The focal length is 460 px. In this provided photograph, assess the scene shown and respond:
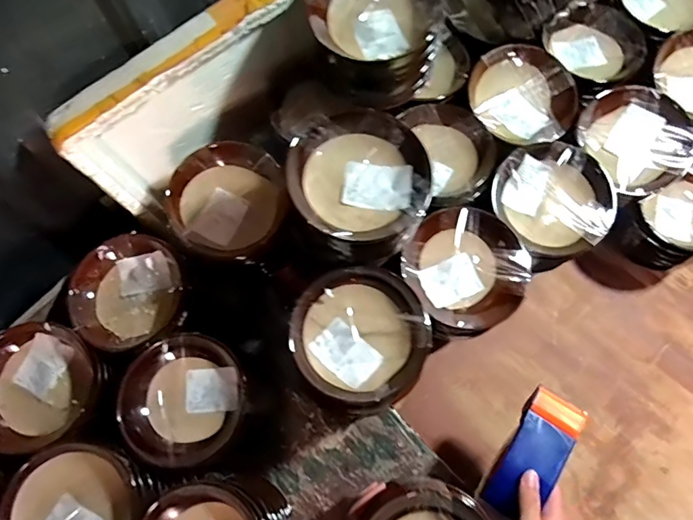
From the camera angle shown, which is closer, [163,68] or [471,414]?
[163,68]

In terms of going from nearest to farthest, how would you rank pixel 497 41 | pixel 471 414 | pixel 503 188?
1. pixel 503 188
2. pixel 497 41
3. pixel 471 414

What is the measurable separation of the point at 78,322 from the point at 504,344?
602mm

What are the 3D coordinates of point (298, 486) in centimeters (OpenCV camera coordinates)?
(-6.7, 32.0, 64.7)

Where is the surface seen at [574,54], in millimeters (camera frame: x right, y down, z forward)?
(333, -300, 670)

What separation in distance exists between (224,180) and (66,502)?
40.1 centimetres

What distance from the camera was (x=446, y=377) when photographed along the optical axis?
0.720 meters

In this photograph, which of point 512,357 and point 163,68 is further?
point 512,357

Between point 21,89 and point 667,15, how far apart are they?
0.864m

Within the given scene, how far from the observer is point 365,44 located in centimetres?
51.2

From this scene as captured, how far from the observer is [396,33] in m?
0.513

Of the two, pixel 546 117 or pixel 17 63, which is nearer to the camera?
pixel 17 63

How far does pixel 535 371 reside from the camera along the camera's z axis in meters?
0.714

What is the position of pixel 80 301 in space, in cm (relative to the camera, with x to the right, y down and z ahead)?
(-32.6, 5.1, 56.1)

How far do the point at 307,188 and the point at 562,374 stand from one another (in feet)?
1.705

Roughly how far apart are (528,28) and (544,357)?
47.7 centimetres

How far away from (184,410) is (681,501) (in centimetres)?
68.8

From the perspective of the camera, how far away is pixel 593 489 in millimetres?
656

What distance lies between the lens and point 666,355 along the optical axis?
71.9cm

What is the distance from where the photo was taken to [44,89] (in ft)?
1.599

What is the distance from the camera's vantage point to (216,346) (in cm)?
52.8

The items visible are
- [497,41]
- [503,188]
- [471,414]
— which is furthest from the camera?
[471,414]

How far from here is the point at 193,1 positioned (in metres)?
0.530
